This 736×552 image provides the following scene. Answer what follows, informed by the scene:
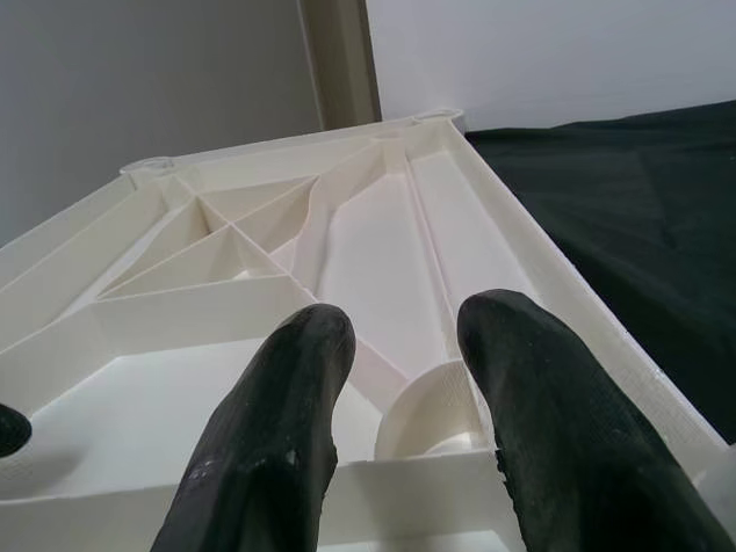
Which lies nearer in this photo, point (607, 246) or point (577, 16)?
point (607, 246)

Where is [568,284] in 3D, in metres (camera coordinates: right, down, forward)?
(0.079, 0.003, 0.184)

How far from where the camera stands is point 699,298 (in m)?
0.205

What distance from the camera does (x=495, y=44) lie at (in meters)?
0.444

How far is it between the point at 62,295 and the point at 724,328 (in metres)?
0.311

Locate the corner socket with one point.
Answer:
[432,411]

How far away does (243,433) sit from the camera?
62 millimetres

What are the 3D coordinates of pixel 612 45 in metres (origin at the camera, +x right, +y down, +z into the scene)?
(0.221, -0.208, 0.419)

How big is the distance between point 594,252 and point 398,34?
324 mm

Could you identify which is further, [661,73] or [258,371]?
[661,73]

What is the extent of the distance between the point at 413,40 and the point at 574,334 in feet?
1.506

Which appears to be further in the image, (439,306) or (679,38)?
(679,38)

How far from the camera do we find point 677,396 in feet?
0.390

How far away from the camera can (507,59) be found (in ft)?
1.468

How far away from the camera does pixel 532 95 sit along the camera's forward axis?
1.491 feet

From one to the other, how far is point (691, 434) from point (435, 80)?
1.424 ft

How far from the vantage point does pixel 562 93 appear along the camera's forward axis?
44.7 cm

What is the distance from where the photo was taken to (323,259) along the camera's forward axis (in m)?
0.251
